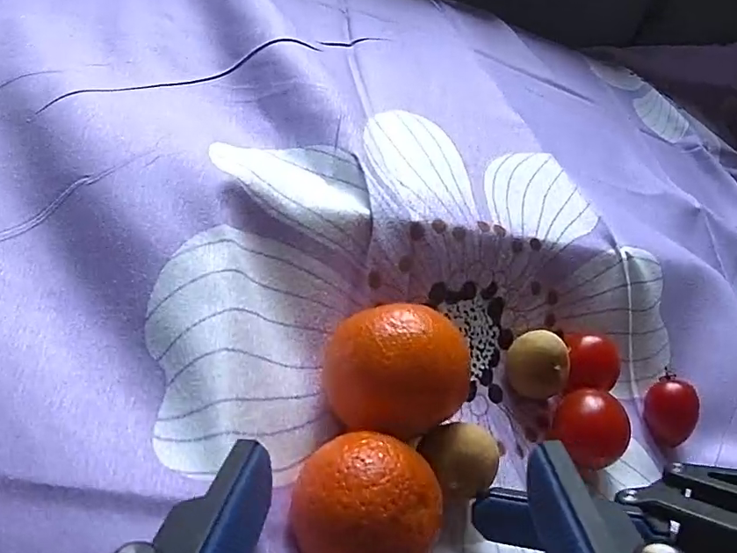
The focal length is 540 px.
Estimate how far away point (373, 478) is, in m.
0.127
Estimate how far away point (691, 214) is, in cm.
35.1
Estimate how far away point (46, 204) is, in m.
0.160
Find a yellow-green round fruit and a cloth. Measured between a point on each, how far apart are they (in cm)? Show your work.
Yellow-green round fruit: pixel (535, 361), depth ≈ 20.0 cm
Cloth: pixel (12, 274), depth ≈ 14.3 cm
Gap in the image plane ≈ 18.2 cm
Depth gap = 20.0 - 14.3 = 5.7 cm
Straight-line distance = √(gap in the image plane² + depth gap²) = √(18.2² + 5.7²) = 19.1 cm
